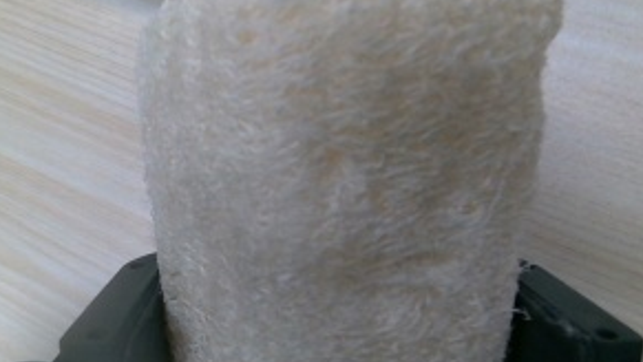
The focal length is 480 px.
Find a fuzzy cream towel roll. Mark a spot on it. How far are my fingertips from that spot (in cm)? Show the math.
Where the fingertips would meet: at (320, 281), depth ~ 11.2 cm
Fuzzy cream towel roll: at (345, 241), depth ~ 6.1 cm
Forward = object depth - fingertip depth = 6.1 - 11.2 = -5.1 cm
Right of the fingertips ~ -0.1 cm
Down from the fingertips ~ -0.8 cm
Total distance = sqrt(forward**2 + right**2 + down**2) = sqrt((-5.1)**2 + (-0.1)**2 + (-0.8)**2) = 5.2 cm
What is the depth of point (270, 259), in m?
0.063
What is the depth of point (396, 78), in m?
0.053
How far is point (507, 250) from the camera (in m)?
0.065
